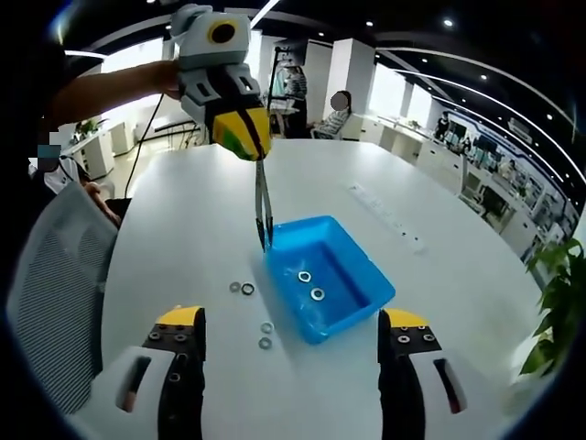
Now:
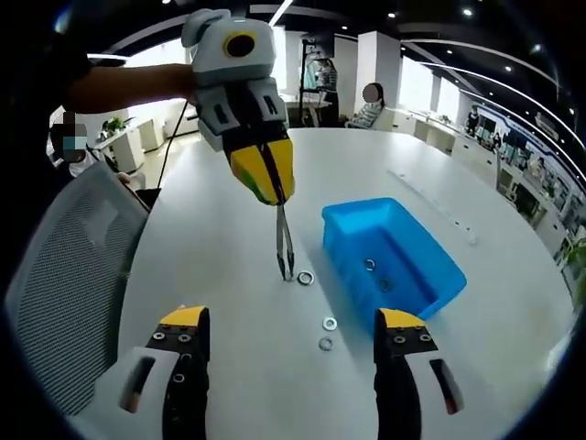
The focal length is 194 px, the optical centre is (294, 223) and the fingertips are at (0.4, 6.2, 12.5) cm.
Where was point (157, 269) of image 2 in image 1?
[129, 278]
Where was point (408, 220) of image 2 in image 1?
[343, 236]
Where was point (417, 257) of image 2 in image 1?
[352, 269]
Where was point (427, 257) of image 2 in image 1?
[359, 270]
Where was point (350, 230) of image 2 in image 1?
[288, 247]
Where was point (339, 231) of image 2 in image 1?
[277, 249]
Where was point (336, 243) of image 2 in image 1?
[274, 259]
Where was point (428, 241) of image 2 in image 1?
[359, 255]
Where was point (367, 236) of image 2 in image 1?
[306, 251]
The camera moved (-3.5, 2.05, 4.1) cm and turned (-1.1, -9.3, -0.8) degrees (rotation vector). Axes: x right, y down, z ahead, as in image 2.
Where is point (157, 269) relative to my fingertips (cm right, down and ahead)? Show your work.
In image 1: (129, 278)
Lens distortion: too large to triangulate
Depth by eye ≈ 21.3 cm
Right of the camera ≈ -18.9 cm
Down from the camera ≈ 6.2 cm
From the fingertips = (right, down, depth) − fingertips = (-18.9, 6.2, 21.3) − (0.4, 6.2, 12.5) = (-19.3, 0.0, 8.8) cm
Between the fingers? no
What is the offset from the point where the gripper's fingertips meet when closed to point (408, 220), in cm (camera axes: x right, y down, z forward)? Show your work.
In image 1: (343, 236)
Lens distortion: too large to triangulate
Depth by eye ≈ 23.3 cm
Right of the camera ≈ 15.7 cm
Down from the camera ≈ -0.5 cm
From the fingertips = (right, down, depth) − fingertips = (15.7, -0.5, 23.3) − (0.4, 6.2, 12.5) = (15.3, -6.7, 10.8) cm
Between the fingers? no
